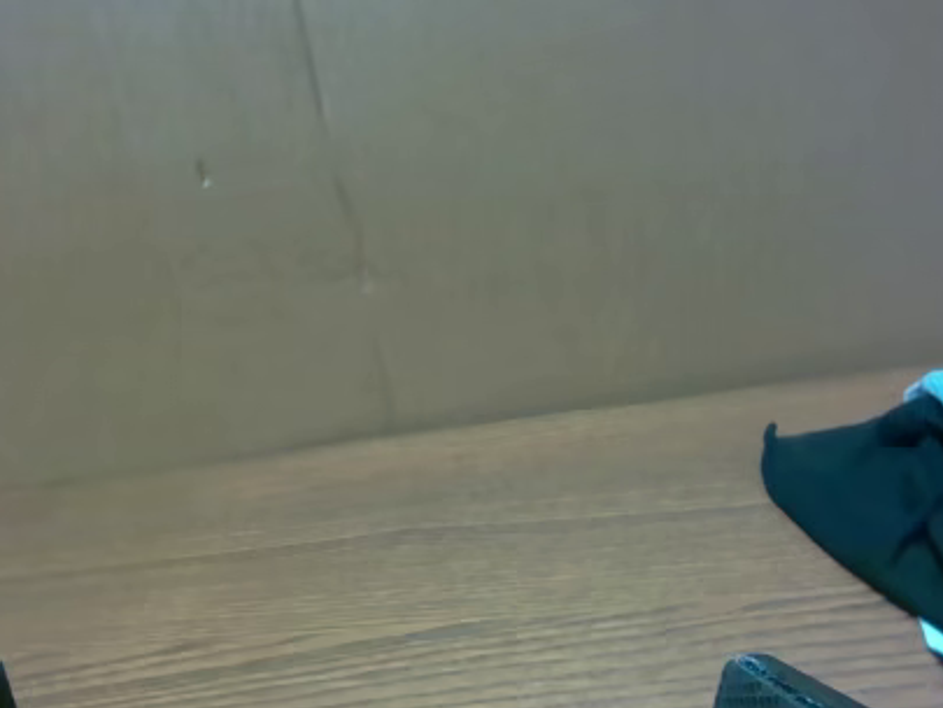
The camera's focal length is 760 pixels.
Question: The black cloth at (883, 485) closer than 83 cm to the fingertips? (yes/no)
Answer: Yes

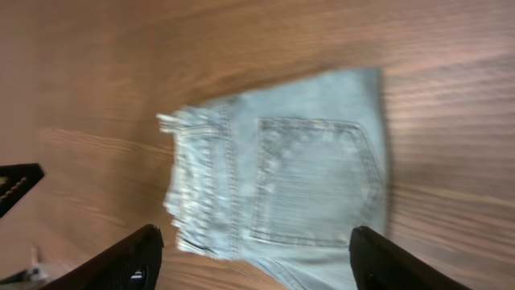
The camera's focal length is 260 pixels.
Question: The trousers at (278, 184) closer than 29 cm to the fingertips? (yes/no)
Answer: Yes

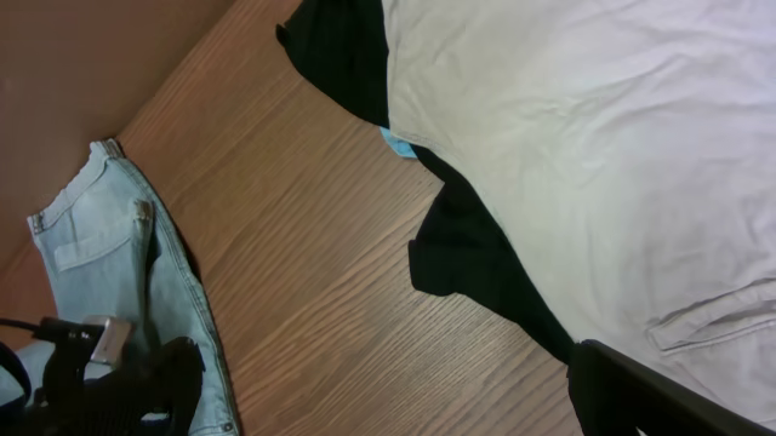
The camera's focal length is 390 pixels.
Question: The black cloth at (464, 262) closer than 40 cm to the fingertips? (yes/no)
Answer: Yes

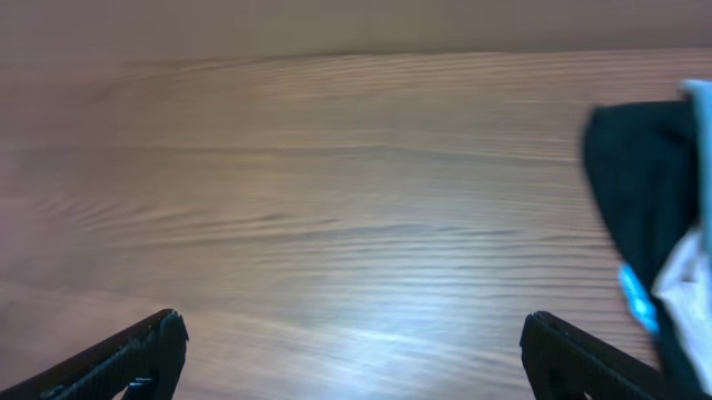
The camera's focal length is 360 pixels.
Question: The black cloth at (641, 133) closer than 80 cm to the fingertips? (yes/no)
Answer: Yes

